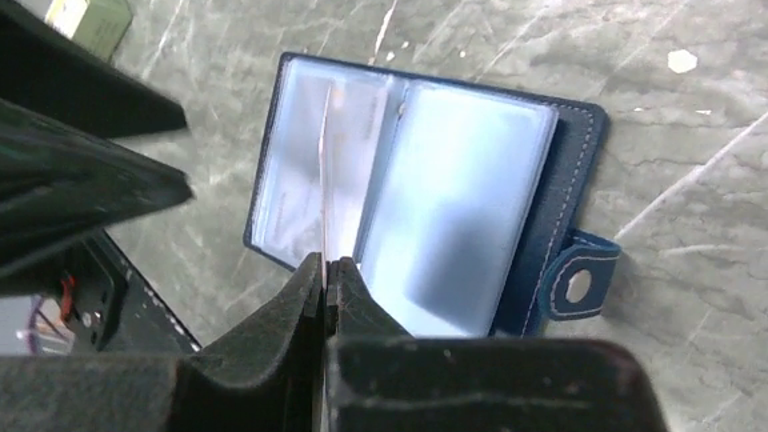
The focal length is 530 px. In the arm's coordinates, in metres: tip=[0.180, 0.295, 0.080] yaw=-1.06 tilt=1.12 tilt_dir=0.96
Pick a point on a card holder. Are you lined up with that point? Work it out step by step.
Card holder: at (562, 267)
Spot straight below the gripper: (451, 257)
Offset right in the picture ≈ 0.050 m
Offset up in the picture ≈ -0.001 m
Picture right, in the arm's axes = (cos(yaw), sin(yaw)) = (cos(-1.06), sin(-1.06)) = (0.489, -0.872)
Picture up, in the arm's axes = (-sin(yaw), cos(yaw)) = (0.872, 0.489)
Move = offset right * picture right + offset up * picture up = 0.050 * (0.489, -0.872) + (-0.001) * (0.872, 0.489) = (0.024, -0.044) m
Goal = tip + move = (0.180, 0.295) + (0.024, -0.044) = (0.204, 0.251) m
Distance to move = sqrt(0.024^2 + (-0.044)^2) = 0.050 m
Lined up (within 0.02 m)? 0.050 >= 0.02, so no
